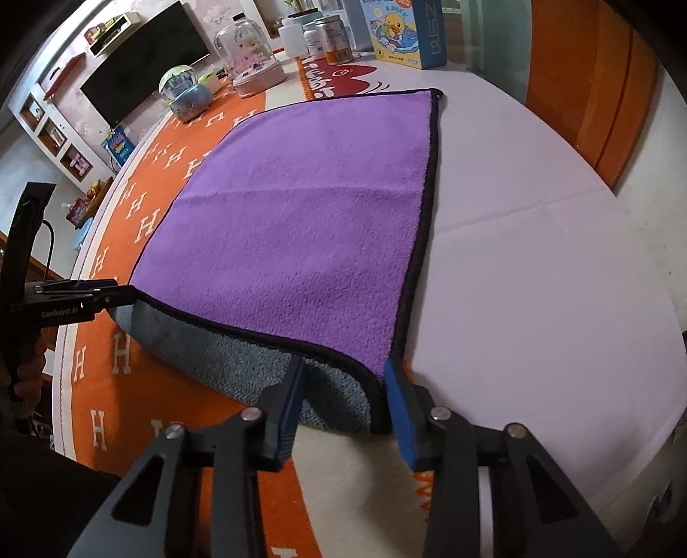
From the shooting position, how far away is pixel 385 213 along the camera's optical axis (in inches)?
6.79

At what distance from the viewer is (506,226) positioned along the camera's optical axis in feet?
0.498

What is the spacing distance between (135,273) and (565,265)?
1.308ft

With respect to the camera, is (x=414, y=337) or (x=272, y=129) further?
(x=272, y=129)

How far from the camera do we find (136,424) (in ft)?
0.515

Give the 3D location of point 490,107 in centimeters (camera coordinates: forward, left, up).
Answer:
(21.5, -17.2, 22.2)

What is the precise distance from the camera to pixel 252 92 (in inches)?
14.72

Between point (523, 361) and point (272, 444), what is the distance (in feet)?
0.428

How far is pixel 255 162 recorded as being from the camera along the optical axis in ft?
0.789

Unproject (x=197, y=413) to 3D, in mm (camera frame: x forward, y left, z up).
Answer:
(150, 103, -82)

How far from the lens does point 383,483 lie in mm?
109

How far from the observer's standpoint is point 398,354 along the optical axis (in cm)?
13.1

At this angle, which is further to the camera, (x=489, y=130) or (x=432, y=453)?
(x=489, y=130)

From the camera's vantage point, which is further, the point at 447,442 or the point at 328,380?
the point at 328,380

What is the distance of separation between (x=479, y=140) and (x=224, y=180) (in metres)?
0.262

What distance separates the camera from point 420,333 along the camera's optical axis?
0.139 metres

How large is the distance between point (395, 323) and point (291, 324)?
2.35 inches
